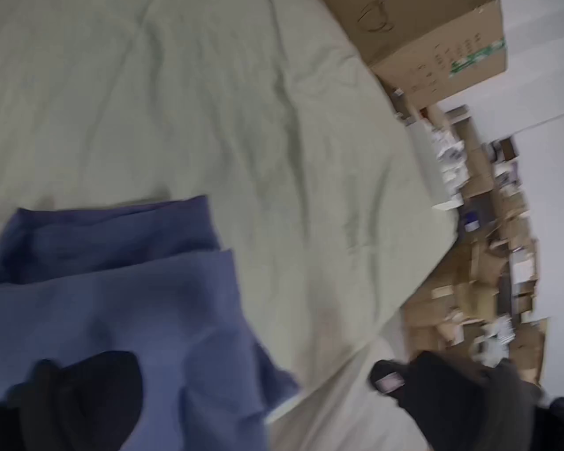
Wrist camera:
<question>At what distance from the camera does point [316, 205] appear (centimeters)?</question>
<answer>Approx. 30.0 centimeters</answer>
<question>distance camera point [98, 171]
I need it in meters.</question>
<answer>Approx. 0.153 meters</answer>
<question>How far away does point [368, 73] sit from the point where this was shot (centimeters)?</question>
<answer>Approx. 62.9 centimeters</answer>
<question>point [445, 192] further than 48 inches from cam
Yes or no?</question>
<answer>No</answer>
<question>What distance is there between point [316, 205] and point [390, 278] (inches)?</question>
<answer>Approx. 7.8 inches</answer>
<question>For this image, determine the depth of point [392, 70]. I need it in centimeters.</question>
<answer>Approx. 67.0 centimeters</answer>
